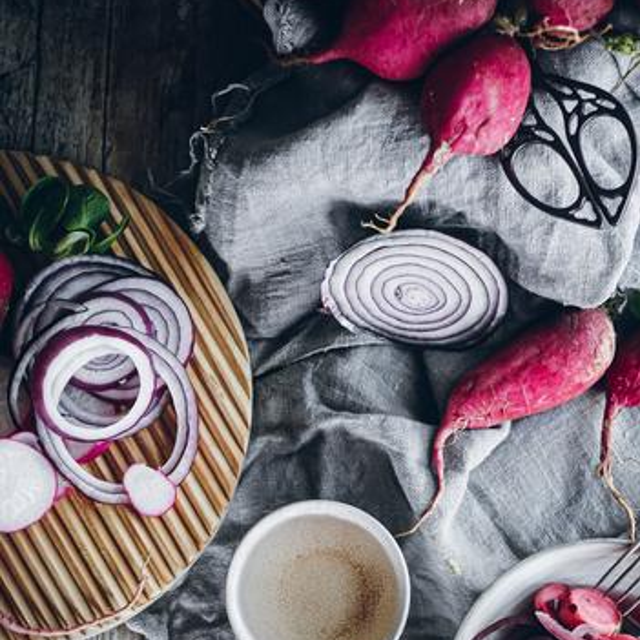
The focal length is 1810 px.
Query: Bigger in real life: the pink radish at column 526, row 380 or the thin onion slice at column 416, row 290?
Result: The pink radish.
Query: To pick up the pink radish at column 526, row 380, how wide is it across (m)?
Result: Best guess: 0.036 m.
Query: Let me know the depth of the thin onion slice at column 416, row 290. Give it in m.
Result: The thin onion slice at column 416, row 290 sits about 0.854 m away.
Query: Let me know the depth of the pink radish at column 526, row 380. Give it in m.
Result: 0.852 m or so.
